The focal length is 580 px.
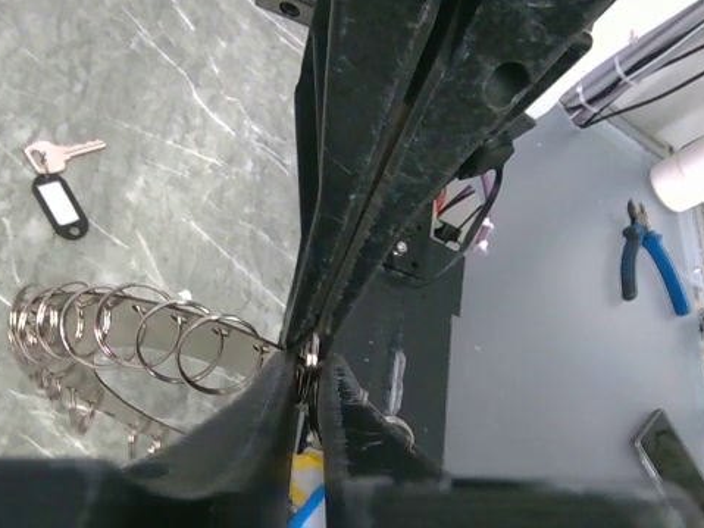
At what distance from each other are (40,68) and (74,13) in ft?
0.20

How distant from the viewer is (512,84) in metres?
0.11

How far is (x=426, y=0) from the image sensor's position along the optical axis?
0.331 ft

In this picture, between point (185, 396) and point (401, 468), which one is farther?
point (185, 396)

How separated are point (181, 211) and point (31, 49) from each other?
0.15m

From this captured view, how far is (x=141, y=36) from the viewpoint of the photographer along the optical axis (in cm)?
46.1

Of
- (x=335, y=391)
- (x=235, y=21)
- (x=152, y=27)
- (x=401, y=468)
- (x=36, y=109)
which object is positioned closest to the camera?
(x=401, y=468)

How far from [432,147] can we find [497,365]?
42.7 cm

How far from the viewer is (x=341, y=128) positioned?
0.12 m

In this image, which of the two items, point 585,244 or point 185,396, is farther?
point 585,244

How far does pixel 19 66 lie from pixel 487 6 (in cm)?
40.0

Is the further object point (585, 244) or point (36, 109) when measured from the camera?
point (585, 244)

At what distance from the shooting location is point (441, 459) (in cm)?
44.0

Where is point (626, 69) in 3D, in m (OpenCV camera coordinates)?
(0.332, -0.234, 0.716)

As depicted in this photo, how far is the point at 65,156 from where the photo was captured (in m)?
0.38

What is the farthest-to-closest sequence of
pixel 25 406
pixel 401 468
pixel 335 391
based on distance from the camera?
1. pixel 25 406
2. pixel 335 391
3. pixel 401 468

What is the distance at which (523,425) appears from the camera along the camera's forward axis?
500 mm

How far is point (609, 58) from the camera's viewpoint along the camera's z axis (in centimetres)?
72.7

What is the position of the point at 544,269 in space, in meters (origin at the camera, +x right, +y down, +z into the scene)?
(0.200, 0.007, 0.606)

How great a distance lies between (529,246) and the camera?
23.96 inches

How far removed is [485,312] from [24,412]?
38.1 cm

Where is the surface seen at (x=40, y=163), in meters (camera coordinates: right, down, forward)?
(-0.205, -0.066, 0.373)

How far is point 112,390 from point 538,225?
1.536 ft
